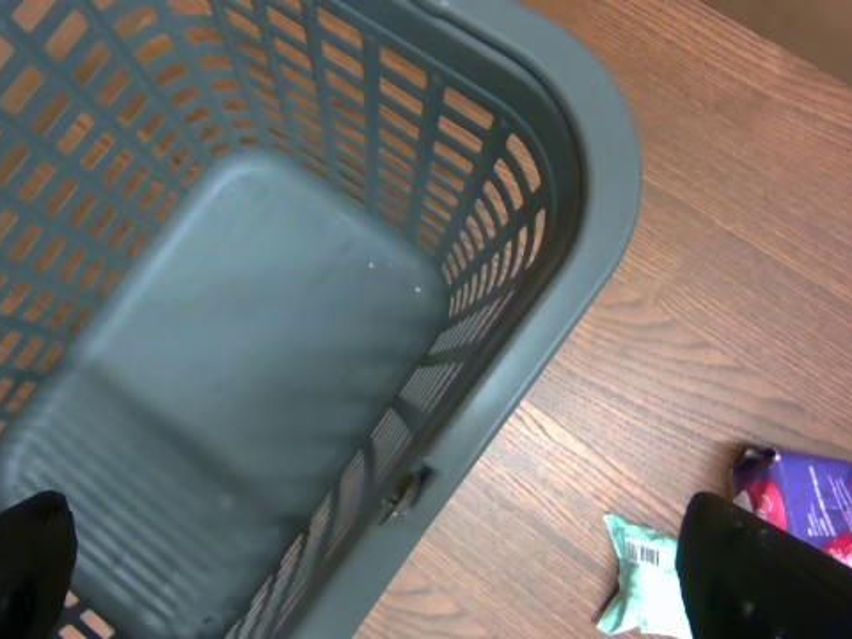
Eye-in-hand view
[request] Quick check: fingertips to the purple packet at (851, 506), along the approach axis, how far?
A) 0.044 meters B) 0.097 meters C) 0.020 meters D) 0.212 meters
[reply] D
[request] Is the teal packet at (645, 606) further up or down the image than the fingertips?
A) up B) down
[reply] B
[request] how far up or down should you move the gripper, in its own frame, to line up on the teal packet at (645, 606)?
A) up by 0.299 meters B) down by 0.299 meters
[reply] B
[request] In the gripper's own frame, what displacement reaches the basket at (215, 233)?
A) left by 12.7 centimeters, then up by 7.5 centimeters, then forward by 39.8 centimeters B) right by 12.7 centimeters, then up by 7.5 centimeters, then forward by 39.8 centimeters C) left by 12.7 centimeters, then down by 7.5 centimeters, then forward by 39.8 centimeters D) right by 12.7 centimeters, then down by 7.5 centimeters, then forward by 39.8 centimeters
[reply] C
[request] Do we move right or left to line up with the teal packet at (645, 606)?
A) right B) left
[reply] A
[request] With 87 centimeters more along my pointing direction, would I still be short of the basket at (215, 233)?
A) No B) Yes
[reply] A
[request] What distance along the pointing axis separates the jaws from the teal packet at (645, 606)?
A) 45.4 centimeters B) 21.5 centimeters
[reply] B
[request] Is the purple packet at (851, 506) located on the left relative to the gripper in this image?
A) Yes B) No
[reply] B
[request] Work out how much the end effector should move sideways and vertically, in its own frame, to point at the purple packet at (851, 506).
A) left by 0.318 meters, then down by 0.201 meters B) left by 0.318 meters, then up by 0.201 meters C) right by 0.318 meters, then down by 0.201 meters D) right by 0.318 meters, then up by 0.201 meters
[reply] C
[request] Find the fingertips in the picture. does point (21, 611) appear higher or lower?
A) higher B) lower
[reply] B
